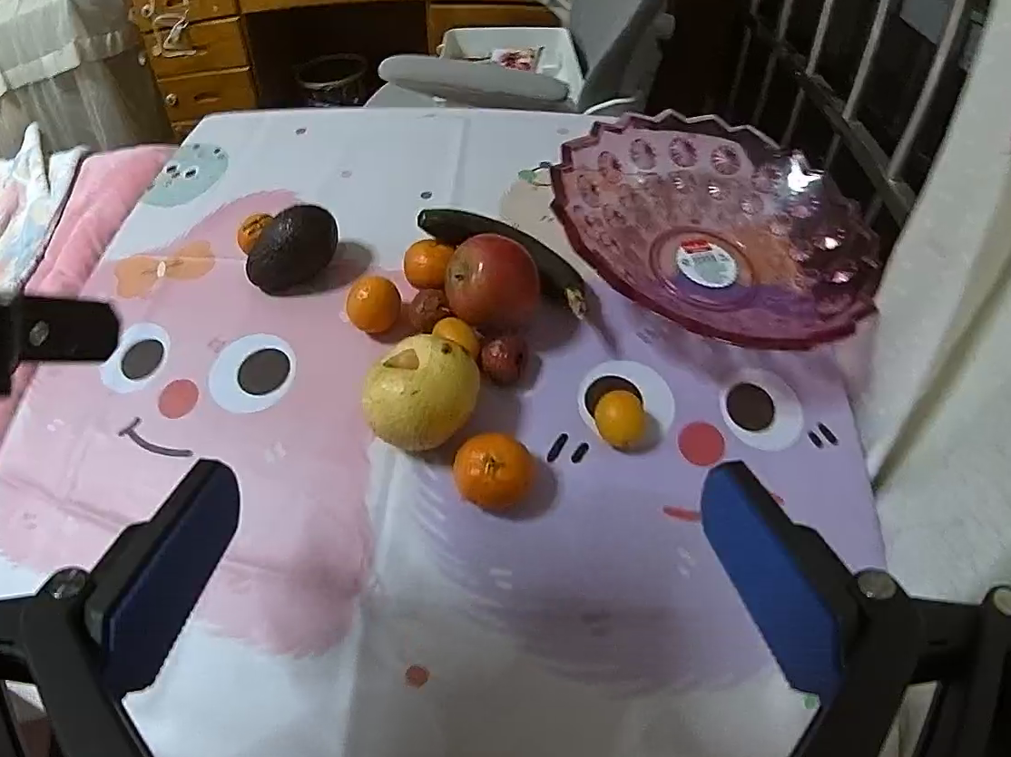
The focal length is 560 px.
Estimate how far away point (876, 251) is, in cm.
35.7
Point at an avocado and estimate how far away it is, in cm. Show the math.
Location: (294, 249)
Edges: (263, 290), (324, 209)
Span in the image = √((324 - 263)² + (290 - 209)²) = 101 px
Physical span ≈ 8.1 cm
Distance = focal length × physical span / span in the image = 560 × 8.1 / 101 = 44.9 cm
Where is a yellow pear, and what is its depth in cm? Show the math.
Location: (420, 393)
Edges: (375, 434), (465, 352)
Span in the image = √((465 - 375)² + (434 - 352)²) = 122 px
Physical span ≈ 7.1 cm
Distance = focal length × physical span / span in the image = 560 × 7.1 / 122 = 32.6 cm
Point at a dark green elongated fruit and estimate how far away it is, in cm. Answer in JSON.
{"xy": [561, 282], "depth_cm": 39.4}
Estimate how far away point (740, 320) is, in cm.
39.0
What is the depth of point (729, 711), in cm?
22.1
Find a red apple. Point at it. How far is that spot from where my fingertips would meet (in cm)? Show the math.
Where the fingertips would meet: pixel (475, 455), depth ≈ 12.9 cm
Red apple: pixel (491, 282), depth ≈ 35.1 cm
Ahead = object depth - fingertip depth = 35.1 - 12.9 = 22.2 cm
Right of the fingertips ≈ 1.2 cm
Down from the fingertips ≈ -4.9 cm
Straight-line distance = √(ahead² + right² + down²) = √(22.2² + 1.2² + (-4.9)²) = 22.8 cm
